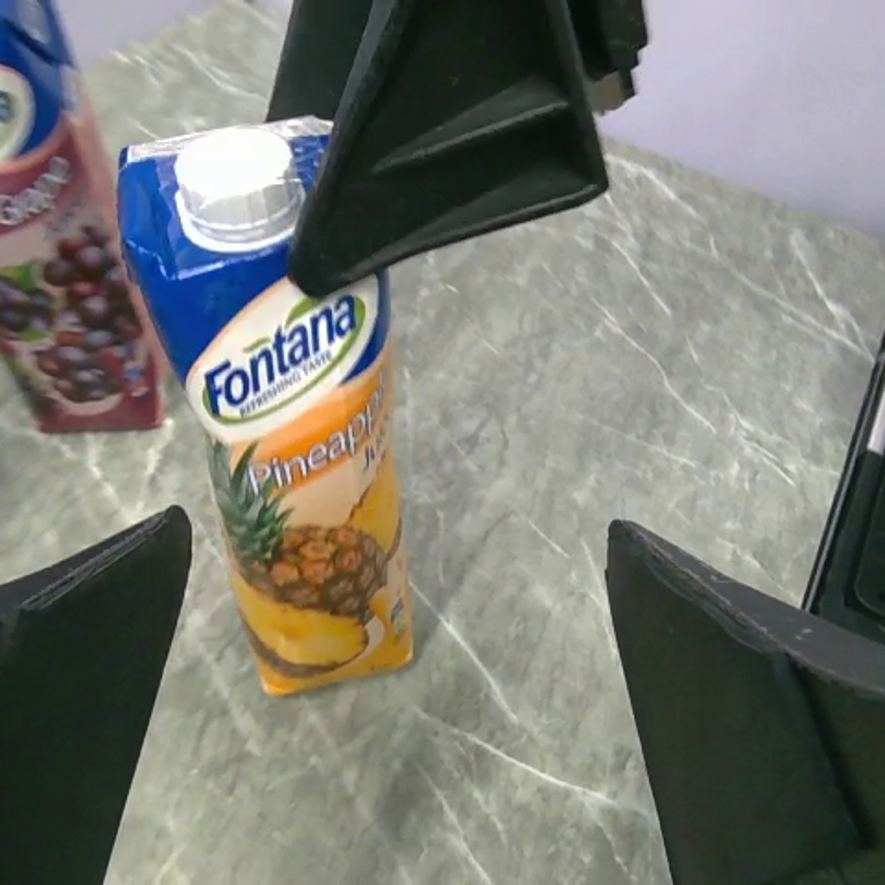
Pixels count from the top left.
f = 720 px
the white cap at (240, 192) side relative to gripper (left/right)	Left.
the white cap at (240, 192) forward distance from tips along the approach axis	71 mm.
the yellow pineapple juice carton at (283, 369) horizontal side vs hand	Left.
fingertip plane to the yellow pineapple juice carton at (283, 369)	60 mm.
